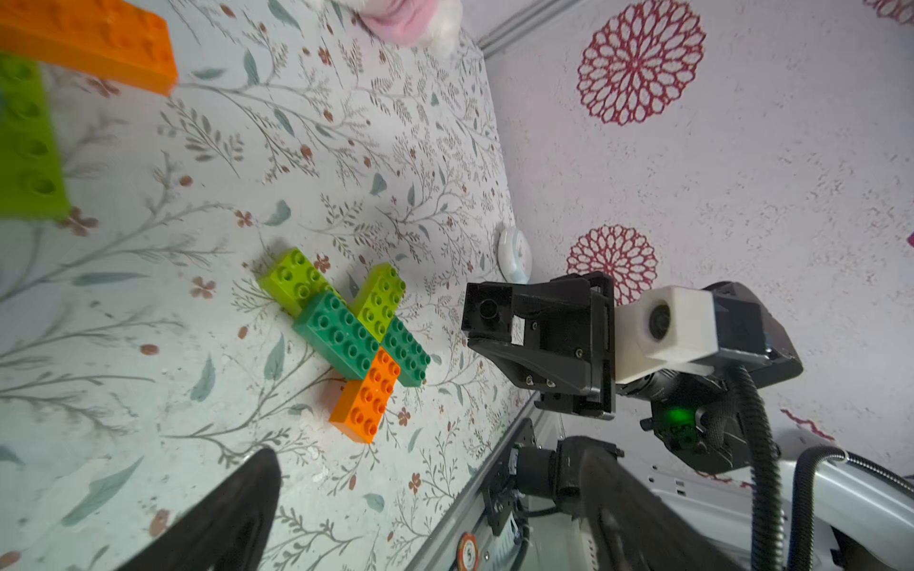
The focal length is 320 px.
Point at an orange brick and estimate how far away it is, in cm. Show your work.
Location: (360, 409)
Edge pixels: (346, 384), (386, 403)
Span in the image = sqrt((386 - 346)**2 + (403 - 384)**2) = 44 px
Real span ~ 3.6 cm
Depth = focal length * real span / span in the image = 320 * 3.6 / 44 = 26.2 cm
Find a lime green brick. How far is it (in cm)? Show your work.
Location: (382, 290)
Edge pixels: (361, 288), (396, 309)
Span in the image = sqrt((396 - 361)**2 + (309 - 288)**2) = 41 px
Real span ~ 3.5 cm
Depth = focal length * real span / span in the image = 320 * 3.5 / 41 = 27.3 cm
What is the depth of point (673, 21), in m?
0.572
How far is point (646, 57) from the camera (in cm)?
60.0
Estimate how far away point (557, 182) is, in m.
0.720
